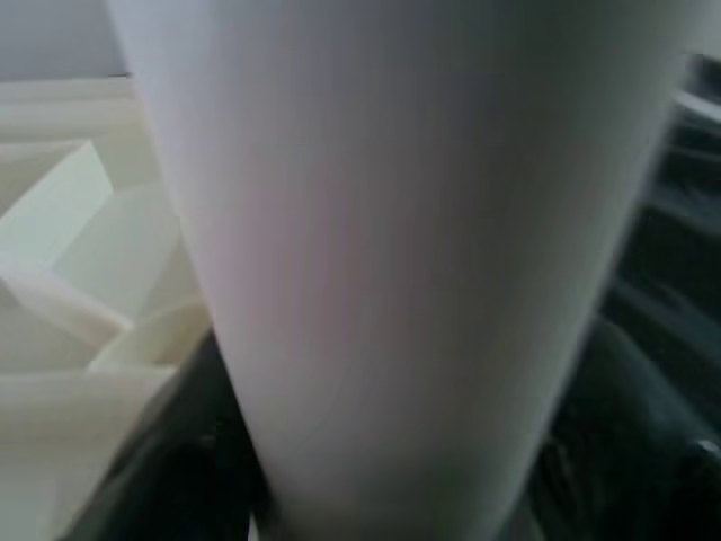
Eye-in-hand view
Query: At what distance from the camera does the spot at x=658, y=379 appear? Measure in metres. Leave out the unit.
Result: 0.062
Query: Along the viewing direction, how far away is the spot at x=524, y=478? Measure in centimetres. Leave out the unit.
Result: 6.1
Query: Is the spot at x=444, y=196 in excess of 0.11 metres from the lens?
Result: No.
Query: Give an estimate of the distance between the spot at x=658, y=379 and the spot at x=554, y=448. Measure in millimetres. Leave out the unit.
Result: 17
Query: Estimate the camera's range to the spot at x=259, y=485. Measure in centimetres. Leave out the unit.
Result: 6.0
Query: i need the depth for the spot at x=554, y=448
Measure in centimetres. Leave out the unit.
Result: 6.0
